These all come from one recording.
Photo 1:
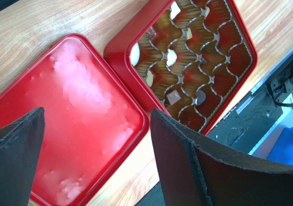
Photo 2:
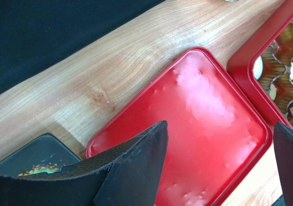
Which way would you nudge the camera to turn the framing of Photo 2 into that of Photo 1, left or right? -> right
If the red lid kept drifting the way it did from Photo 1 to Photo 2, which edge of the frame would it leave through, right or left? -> right
